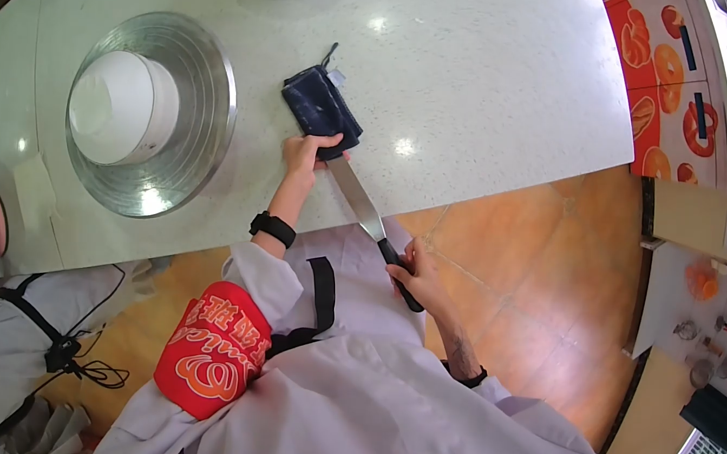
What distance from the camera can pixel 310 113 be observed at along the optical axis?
0.495 meters

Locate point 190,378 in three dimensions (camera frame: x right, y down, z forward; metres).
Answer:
(-0.143, 0.134, 0.234)

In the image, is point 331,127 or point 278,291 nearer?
point 278,291

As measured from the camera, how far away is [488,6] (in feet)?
1.668

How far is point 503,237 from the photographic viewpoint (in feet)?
4.923

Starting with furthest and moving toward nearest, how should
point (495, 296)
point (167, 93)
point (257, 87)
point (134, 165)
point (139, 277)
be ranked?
point (495, 296) → point (139, 277) → point (257, 87) → point (134, 165) → point (167, 93)

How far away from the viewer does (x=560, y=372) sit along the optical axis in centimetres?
175.2

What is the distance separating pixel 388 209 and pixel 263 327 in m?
0.309

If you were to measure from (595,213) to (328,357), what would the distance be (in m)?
1.842

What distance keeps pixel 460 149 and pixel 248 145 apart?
363 mm

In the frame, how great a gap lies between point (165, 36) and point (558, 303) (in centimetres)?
202.7

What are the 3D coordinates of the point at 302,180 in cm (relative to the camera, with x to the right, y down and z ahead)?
(-8.3, -6.3, 44.7)

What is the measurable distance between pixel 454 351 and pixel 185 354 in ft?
1.107

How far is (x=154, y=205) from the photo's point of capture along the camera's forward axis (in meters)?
0.392

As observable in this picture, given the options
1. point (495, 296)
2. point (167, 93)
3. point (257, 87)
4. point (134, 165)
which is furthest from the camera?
point (495, 296)

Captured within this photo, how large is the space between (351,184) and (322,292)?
0.173 meters

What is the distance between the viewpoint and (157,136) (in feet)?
1.117

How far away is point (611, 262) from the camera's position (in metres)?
1.650

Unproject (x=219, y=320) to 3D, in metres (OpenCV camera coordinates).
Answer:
(-0.139, 0.095, 0.298)

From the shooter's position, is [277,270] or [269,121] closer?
[277,270]

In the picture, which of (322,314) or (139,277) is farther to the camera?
(139,277)

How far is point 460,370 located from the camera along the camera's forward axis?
41.9 cm

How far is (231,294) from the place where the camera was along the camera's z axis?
331 mm
